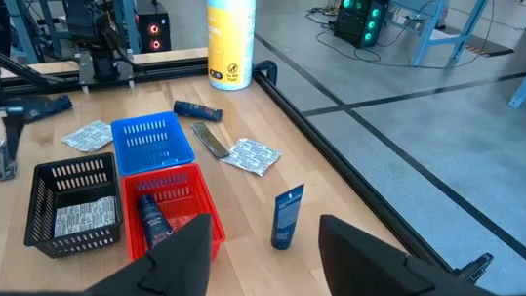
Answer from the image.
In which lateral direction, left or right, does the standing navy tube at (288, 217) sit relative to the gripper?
Right.

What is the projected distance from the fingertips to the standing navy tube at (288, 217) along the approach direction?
26.4 cm.

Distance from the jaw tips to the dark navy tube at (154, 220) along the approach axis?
28.9 cm.

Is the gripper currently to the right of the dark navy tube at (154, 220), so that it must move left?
Yes.

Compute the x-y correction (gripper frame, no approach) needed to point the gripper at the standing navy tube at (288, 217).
Right by 5.2 cm, down by 13.8 cm.

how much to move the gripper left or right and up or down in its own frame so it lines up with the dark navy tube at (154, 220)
Left by 12.7 cm, down by 15.7 cm.

